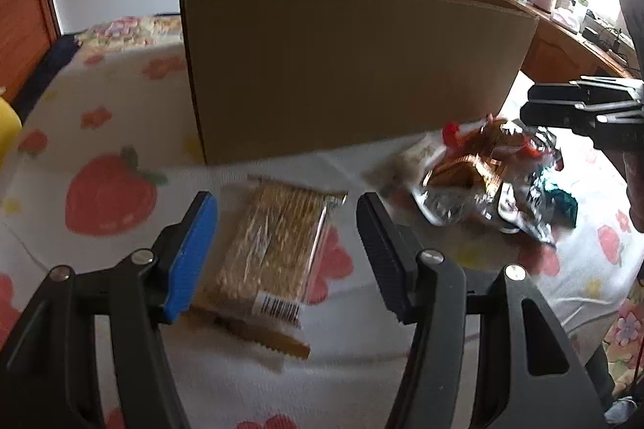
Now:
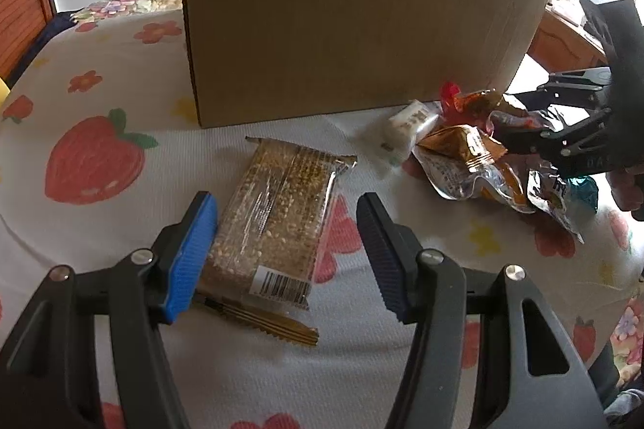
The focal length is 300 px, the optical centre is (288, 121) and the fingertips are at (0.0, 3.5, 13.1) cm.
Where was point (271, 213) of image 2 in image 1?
[270, 246]
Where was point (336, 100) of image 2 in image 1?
[332, 137]
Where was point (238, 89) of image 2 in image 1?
[239, 134]
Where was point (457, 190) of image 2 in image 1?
[447, 215]
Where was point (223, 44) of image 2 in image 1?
[225, 97]
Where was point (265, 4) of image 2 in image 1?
[263, 62]
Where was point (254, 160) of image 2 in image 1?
[254, 198]
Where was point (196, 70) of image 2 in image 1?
[201, 118]
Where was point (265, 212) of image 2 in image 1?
[264, 245]
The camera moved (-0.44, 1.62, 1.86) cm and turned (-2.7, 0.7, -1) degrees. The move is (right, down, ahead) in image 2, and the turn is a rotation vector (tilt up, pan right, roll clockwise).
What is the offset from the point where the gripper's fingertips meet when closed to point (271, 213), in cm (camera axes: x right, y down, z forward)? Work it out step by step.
Match in image 1: (270, 246)
Lens distortion: too large to triangulate
Depth by eye ≈ 12.5 cm
Right of the camera ≈ -0.7 cm
Down from the camera ≈ 4.0 cm
Offset = (right, down, depth) − fingertips = (-0.7, 4.0, 12.5) − (0.0, 3.5, 13.1) = (-0.7, 0.5, -0.6) cm
Would the fingertips close on that exact spot? yes
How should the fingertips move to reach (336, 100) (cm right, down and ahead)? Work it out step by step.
Match in image 1: (332, 137)
Lens distortion: small
Corrected for the turn = (332, 137) rotated by (2.7, -0.7, 1) degrees = (328, 124)
Shift in y = 124 − 100 = 24 px
Pixels from centre = 124 − 121 = 3 px
Depth = (focal length × move down − pixels from centre × move ahead) / shift = (300 × 1.62 − 3 × 1.86) / 24 = (486 − 5.58) / 24 = 480.42 / 24 = 20.0 cm
Right of the camera = (x − centre x) × depth / focal length = (336 − 288) × 20.0 / 300 = 3.2 cm
Down from the camera = (y − centre y) × depth / focal length = (100 − 121) × 20.0 / 300 = -1.4 cm
Offset = (right, down, depth) − fingertips = (3.2, -1.4, 20.0) − (0.0, 3.5, 13.1) = (3.2, -4.9, 6.9) cm
Would the fingertips close on that exact spot? no
